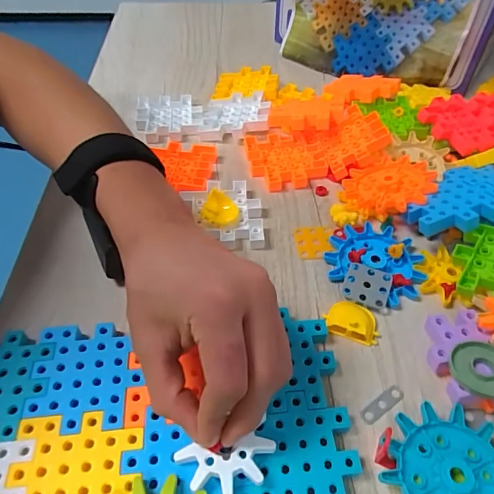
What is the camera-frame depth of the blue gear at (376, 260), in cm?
33.1
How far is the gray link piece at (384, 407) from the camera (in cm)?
26.4
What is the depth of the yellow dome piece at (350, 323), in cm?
29.6
